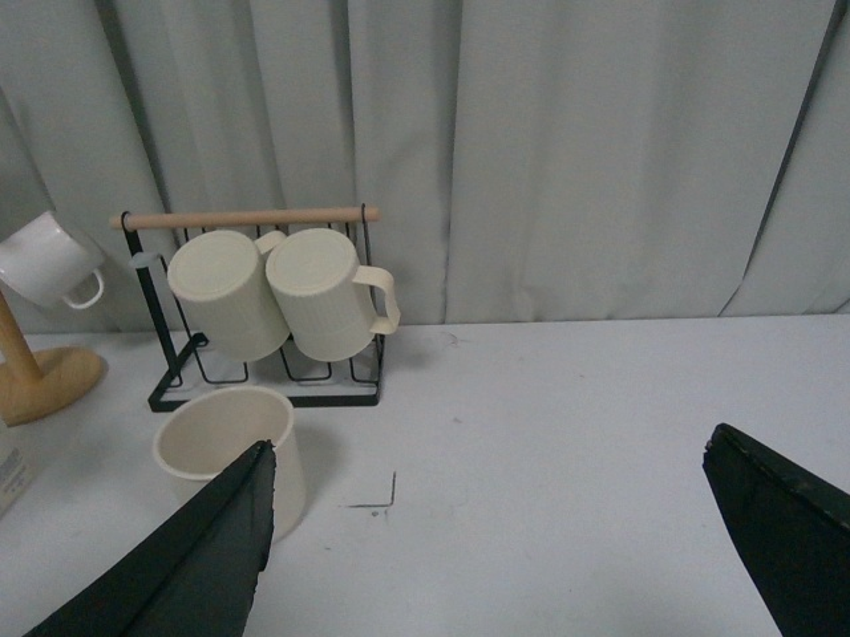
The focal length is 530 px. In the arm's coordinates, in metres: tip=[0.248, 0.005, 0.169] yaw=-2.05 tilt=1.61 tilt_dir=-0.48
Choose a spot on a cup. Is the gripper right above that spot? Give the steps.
Cup: at (320, 282)
Going straight down, the gripper lands: below the image
Error right in the image ≈ -0.094 m
Error up in the image ≈ 0.308 m
Image right, in the arm's axes = (cos(yaw), sin(yaw)) = (cos(-2.05), sin(-2.05)) = (-0.461, -0.887)
Image up, in the arm's axes = (-sin(yaw), cos(yaw)) = (0.887, -0.461)
Move = error right * image right + error up * image up = -0.094 * (-0.461, -0.887) + 0.308 * (0.887, -0.461) = (0.317, -0.059) m
Goal = tip + move = (0.248, 0.005) + (0.317, -0.059) = (0.565, -0.054) m
Length of the move = sqrt(0.317^2 + (-0.059)^2) = 0.322 m
Lined up (within 0.02 m)? 0.322 >= 0.02, so no
